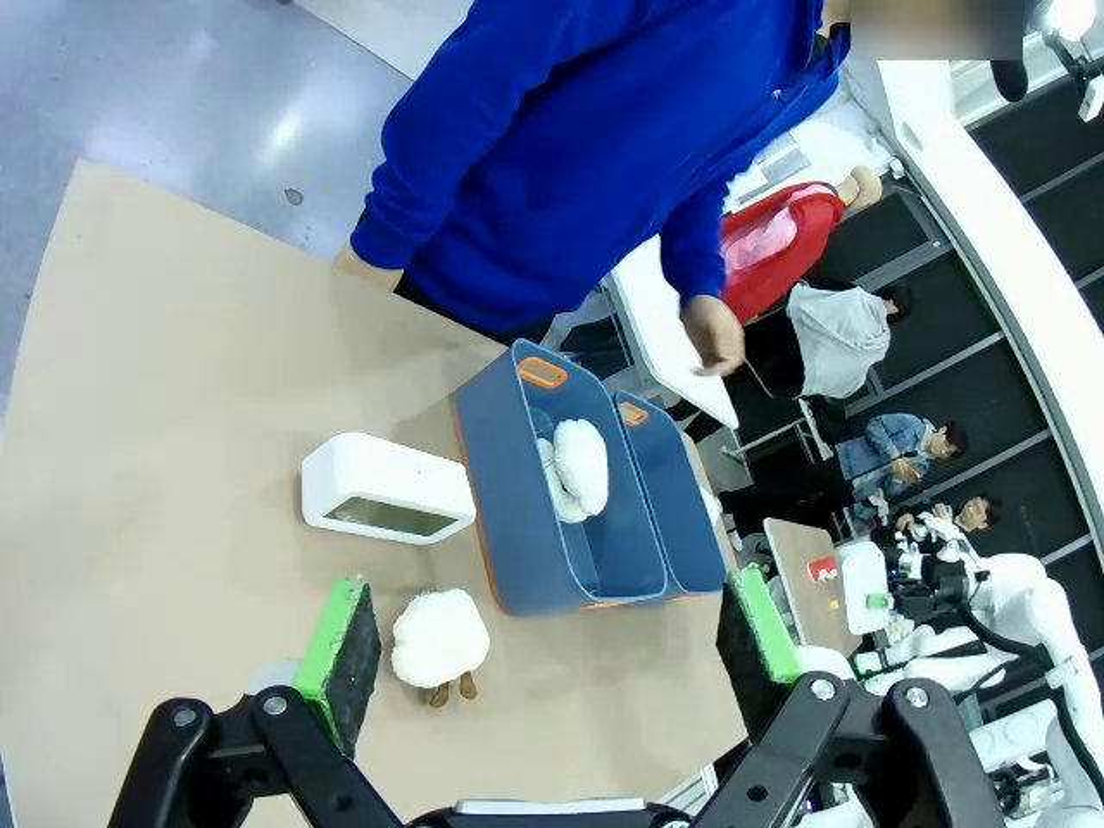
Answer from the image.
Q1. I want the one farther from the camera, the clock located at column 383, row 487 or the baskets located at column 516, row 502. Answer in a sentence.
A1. The baskets are further.

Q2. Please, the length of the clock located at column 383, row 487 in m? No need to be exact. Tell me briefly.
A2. 0.14 m.

